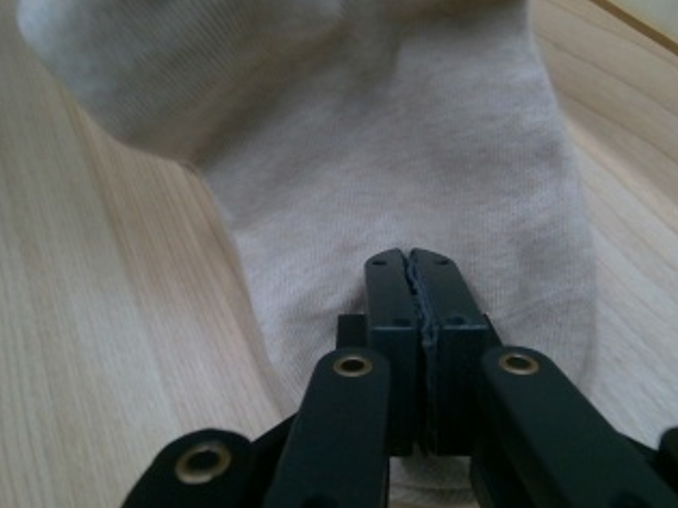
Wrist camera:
What is the range offset of the spot at x=7, y=138 behind the spot at x=603, y=397? [m]
=> by 0.072 metres
What is the range offset of the spot at x=93, y=302 behind the spot at x=476, y=321? [m]
=> by 0.068 metres
What is the range offset of the spot at x=319, y=130 behind the spot at x=366, y=369? [m]
=> by 0.054 metres
please estimate depth for the spot at x=590, y=173
[m]
=> That's 0.125 metres.
Determine the distance from the spot at x=93, y=302 to the spot at x=366, y=369. [m]
=> roughly 0.101 metres
